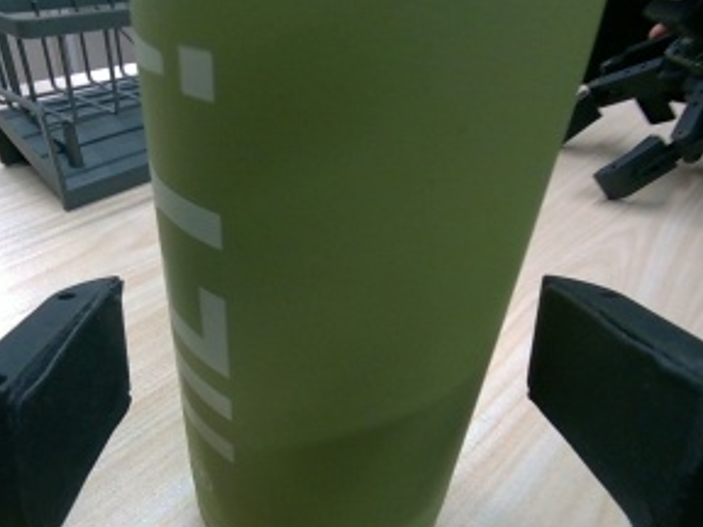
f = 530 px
I'd like the distance from the camera to point (450, 252).

7.8 centimetres

How much distance separates the camera from the bottle at (345, 240)?

7.2 centimetres

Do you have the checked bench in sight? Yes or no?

No

Guess how far point (513, 337) is from the lens.

23.6 centimetres

